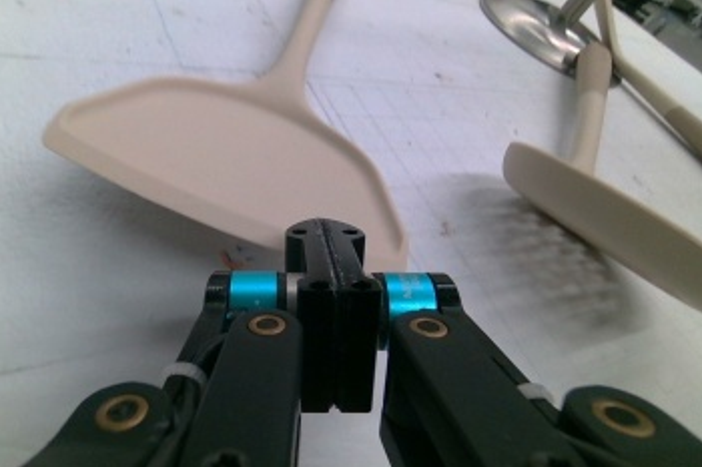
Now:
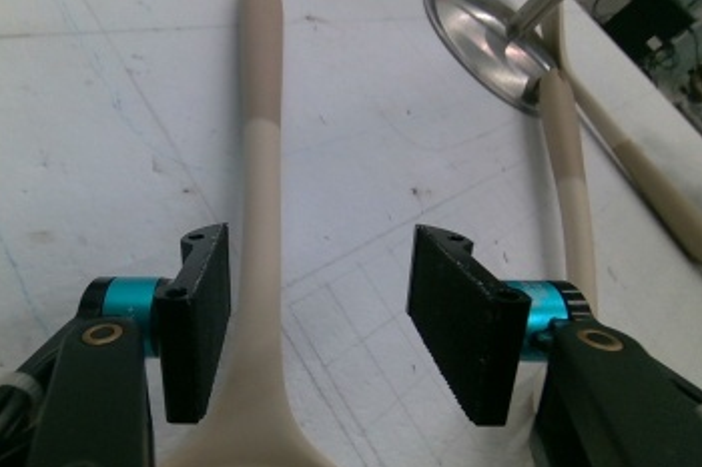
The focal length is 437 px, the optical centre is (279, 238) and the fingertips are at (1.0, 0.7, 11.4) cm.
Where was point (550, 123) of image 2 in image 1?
[581, 69]
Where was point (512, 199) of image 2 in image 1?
[534, 108]
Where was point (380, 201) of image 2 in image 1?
[406, 70]
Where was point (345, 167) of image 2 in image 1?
[382, 48]
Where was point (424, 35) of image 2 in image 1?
[474, 15]
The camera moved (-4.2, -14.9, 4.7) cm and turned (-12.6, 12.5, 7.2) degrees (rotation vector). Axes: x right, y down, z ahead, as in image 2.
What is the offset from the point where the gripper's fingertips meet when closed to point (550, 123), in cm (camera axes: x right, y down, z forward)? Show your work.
Match in image 1: (581, 69)
Lens distortion: small
With the camera's turn undone = (581, 69) rotated by (12.6, -12.5, -7.2) degrees = (455, -58)
Parallax in y = -58 − 123 = -181 px
Pixels from centre = -58 − 238 = -296 px
Depth = (focal length × move down − pixels from centre × move ahead) ÷ parallax = (437 × (-14.9) − (-296) × 4.7) ÷ (-181) = (-6511.3 − (-1391.2)) ÷ (-181) = -5120.1 ÷ (-181) = 28.3 cm
Right of the camera ≈ 17.8 cm
Down from the camera ≈ -7.5 cm
Offset = (right, down, depth) − fingertips = (17.8, -7.5, 28.3) − (1.0, 0.7, 11.4) = (16.8, -8.2, 16.9) cm
Between the fingers? no
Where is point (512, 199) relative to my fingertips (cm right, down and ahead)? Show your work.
Match in image 1: (534, 108)
Lens distortion: small
With the camera's turn undone = (534, 108) rotated by (12.6, -12.5, -7.2) degrees = (413, -13)
Parallax in y = -13 − 199 = -212 px
Pixels from centre = -13 − 238 = -251 px
Depth = (focal length × move down − pixels from centre × move ahead) ÷ parallax = (437 × (-14.9) − (-251) × 4.7) ÷ (-212) = (-6511.3 − (-1179.7)) ÷ (-212) = -5331.6 ÷ (-212) = 25.1 cm
Right of the camera = (x − centre x) × depth ÷ focal length = (512 − 279) × 25.1 ÷ 437 = 13.4 cm
Down from the camera = (y − centre y) × depth ÷ focal length = (199 − 238) × 25.1 ÷ 437 = -2.2 cm
Offset = (right, down, depth) − fingertips = (13.4, -2.2, 25.1) − (1.0, 0.7, 11.4) = (12.4, -2.9, 13.7) cm
Between the fingers? no
